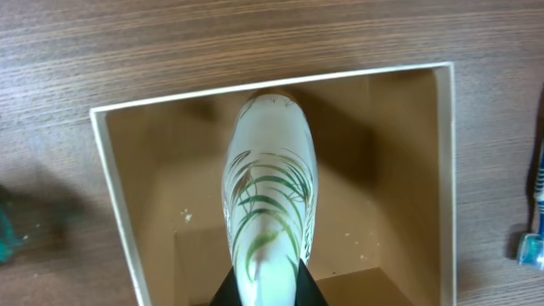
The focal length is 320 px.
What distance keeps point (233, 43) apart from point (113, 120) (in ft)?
0.36

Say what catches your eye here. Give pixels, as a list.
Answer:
- tube (267, 186)
- container (153, 207)

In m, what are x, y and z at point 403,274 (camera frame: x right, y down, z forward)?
(0.108, 0.100, 0.262)

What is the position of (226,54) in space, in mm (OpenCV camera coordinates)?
(-35, -76, 250)

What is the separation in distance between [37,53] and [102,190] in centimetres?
11.1

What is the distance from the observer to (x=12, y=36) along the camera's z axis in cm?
23.0

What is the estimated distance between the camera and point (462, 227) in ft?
1.01

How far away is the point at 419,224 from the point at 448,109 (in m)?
0.09

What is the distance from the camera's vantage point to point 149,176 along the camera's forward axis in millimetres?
256

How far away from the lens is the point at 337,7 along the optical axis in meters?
0.25

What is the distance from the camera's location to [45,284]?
26.7cm

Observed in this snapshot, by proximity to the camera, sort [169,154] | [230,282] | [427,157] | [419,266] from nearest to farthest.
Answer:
[230,282] < [427,157] < [419,266] < [169,154]

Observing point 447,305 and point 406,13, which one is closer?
point 447,305

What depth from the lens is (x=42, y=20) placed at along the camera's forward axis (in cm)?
23.1

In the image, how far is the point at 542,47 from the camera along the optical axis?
0.28 meters

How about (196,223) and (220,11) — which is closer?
(220,11)

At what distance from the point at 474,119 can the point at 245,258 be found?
0.29 m

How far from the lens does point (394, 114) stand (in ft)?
0.78
